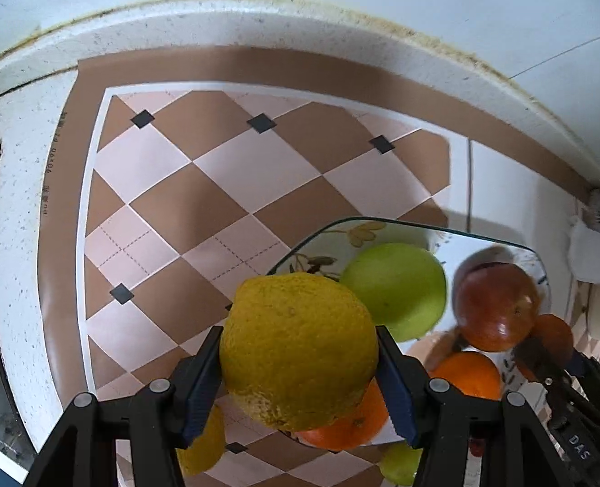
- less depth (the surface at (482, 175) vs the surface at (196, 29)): the surface at (196, 29)
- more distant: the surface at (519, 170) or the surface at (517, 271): the surface at (519, 170)
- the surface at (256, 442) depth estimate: 17.4 centimeters
